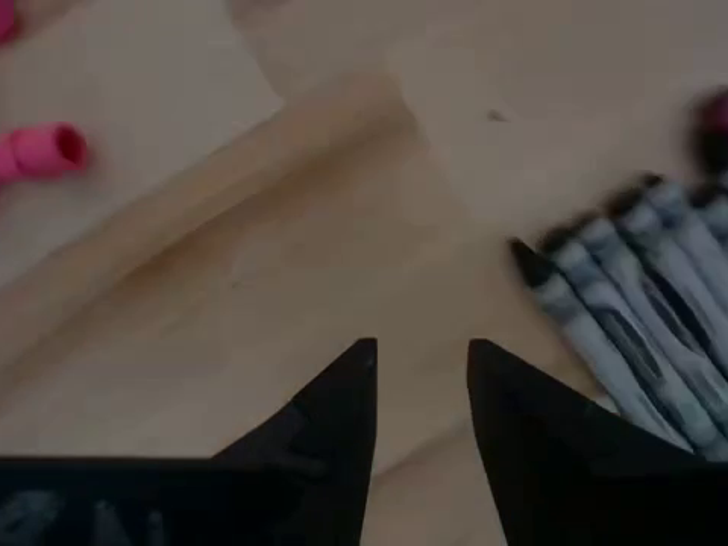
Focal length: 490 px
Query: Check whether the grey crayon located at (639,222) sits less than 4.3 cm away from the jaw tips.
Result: Nope
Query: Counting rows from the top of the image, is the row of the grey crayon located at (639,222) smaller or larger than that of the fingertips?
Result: Smaller
